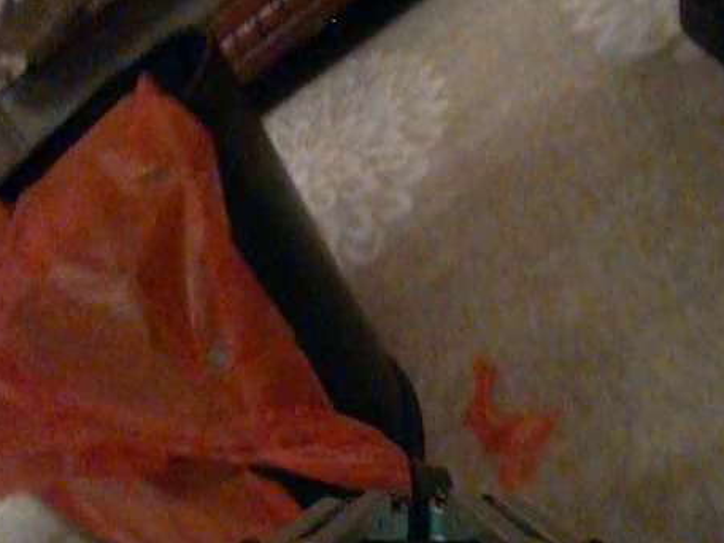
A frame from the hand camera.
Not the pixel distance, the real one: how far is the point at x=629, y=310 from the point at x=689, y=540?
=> 13.5 cm.
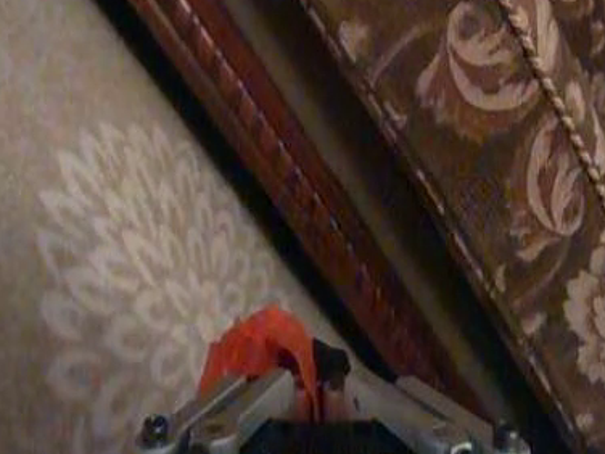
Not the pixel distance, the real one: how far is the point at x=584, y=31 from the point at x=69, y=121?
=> 115.1 cm.
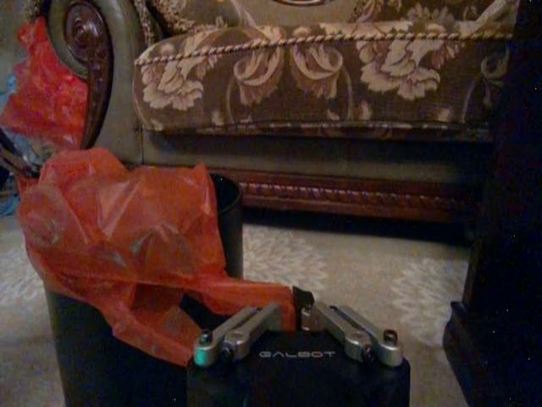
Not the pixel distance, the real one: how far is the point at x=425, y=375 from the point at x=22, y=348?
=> 73.0 cm.
